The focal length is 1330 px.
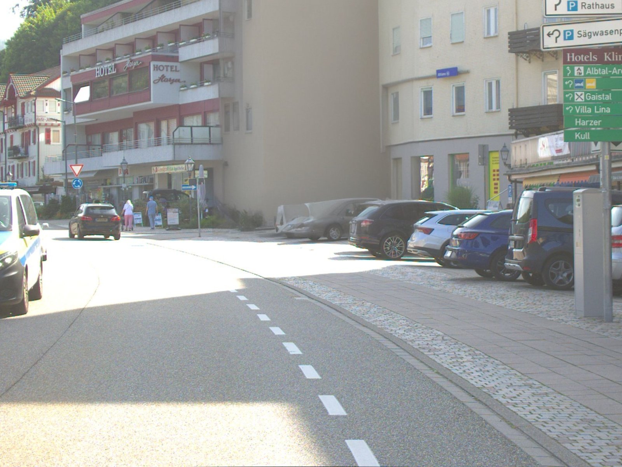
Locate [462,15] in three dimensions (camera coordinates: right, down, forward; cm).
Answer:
(788, -1119, 6907)

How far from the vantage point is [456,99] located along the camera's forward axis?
69.5 metres

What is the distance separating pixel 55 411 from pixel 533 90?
2245 inches

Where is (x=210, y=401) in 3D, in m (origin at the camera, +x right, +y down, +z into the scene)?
(-0.81, 1.33, 10.65)

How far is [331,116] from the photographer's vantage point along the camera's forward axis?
258ft

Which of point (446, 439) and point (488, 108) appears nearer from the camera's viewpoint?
point (446, 439)

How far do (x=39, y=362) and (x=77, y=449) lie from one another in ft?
15.9

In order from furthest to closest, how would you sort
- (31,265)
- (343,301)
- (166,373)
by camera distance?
(343,301) > (31,265) > (166,373)

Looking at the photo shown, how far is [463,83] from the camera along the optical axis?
6916 centimetres

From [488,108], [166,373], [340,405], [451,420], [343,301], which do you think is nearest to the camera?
[451,420]

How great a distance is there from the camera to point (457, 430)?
937cm

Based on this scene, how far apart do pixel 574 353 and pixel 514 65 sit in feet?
175

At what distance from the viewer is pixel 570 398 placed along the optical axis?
11.0 meters

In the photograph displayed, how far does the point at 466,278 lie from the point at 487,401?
1716 centimetres

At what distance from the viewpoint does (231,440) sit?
8.87 m

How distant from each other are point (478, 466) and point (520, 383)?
153 inches

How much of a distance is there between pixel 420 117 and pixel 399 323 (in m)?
54.8

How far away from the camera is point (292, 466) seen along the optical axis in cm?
796

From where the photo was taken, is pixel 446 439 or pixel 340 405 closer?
pixel 446 439

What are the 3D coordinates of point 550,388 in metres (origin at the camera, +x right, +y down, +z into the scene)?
(2.05, 1.32, 11.43)

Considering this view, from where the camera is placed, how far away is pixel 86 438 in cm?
886

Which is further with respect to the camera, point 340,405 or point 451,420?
point 340,405

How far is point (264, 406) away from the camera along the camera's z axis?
10.4 meters
